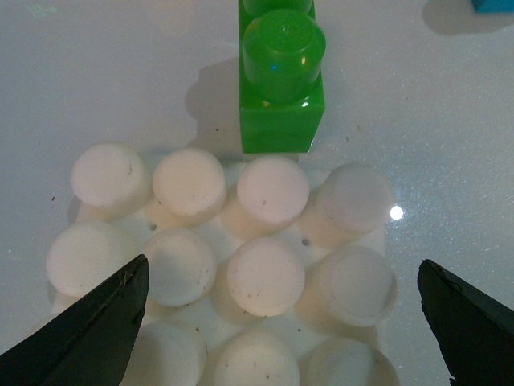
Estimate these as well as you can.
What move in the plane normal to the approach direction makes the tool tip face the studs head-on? left 0.2 inches, down 0.4 inches
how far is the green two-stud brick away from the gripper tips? 2.5 inches
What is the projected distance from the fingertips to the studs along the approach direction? 0.3 inches
